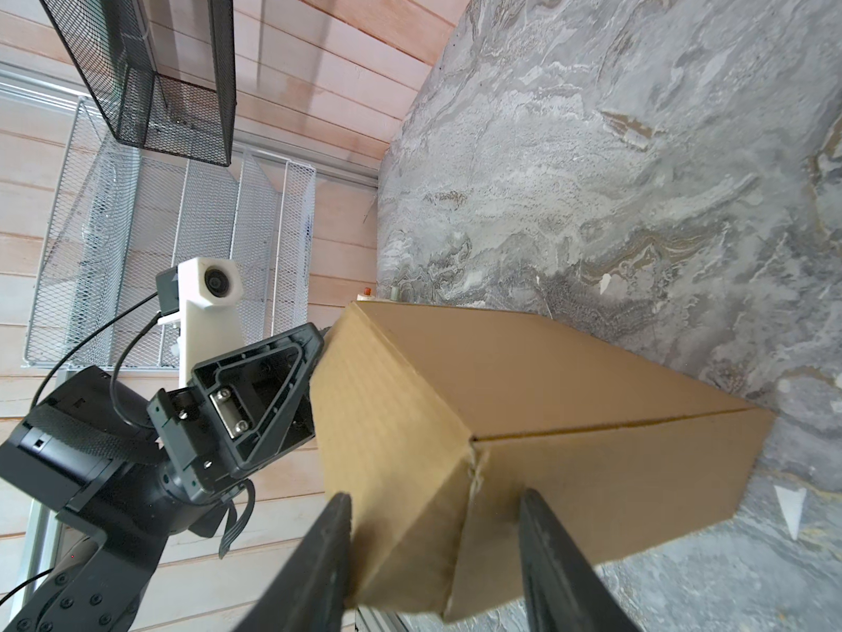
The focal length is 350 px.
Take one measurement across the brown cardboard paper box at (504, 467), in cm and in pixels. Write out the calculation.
True size: about 18.4 cm
Opposite edges: (320, 453), (744, 487)
Size in the image = sqrt((744 - 320)^2 + (487 - 453)^2) = 425 px
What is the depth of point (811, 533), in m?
0.140
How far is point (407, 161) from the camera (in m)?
0.581
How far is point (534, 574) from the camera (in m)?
0.079
